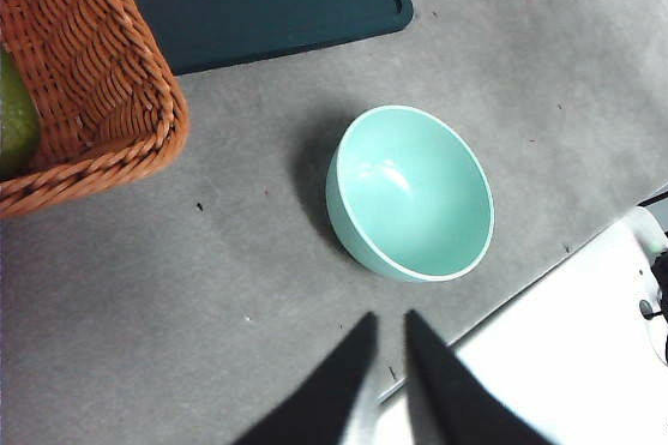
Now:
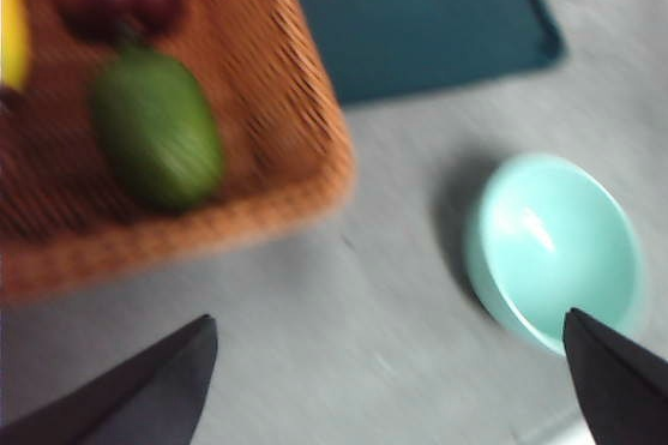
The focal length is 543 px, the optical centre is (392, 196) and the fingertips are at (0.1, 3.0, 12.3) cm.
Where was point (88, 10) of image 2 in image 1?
out of view
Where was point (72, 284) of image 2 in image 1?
out of view
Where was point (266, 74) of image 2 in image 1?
[82, 33]
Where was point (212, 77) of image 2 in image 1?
[26, 46]
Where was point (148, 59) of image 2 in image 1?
out of view
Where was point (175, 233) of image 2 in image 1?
out of view
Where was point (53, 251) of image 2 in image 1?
out of view
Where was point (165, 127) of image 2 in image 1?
out of view
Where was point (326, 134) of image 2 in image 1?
[153, 87]
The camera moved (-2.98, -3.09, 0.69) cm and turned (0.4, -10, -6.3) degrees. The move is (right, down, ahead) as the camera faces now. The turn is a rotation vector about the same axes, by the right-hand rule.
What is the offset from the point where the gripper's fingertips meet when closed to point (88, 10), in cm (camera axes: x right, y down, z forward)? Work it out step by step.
In image 1: out of view, so can't triangulate
Estimated depth ≈ 26.6 cm
Right of the camera = (x - centre x) * depth / focal length = (88 - 392) * 26.6 / 543 = -14.9 cm
Down from the camera = (y - centre y) * depth / focal length = (10 - 196) * 26.6 / 543 = -9.1 cm
From the fingertips = (right, down, depth) - fingertips = (-14.9, -9.1, 26.6) - (0.1, 3.0, 12.3) = (-15.0, -12.1, 14.3) cm
Between the fingers? no
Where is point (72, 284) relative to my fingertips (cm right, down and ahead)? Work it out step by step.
In image 1: out of view, so can't triangulate
Estimated depth ≈ 21.7 cm
Right of the camera = (x - centre x) * depth / focal length = (72 - 392) * 21.7 / 543 = -12.8 cm
Down from the camera = (y - centre y) * depth / focal length = (284 - 196) * 21.7 / 543 = 3.5 cm
From the fingertips = (right, down, depth) - fingertips = (-12.8, 3.5, 21.7) - (0.1, 3.0, 12.3) = (-12.9, 0.5, 9.4) cm
Between the fingers? no
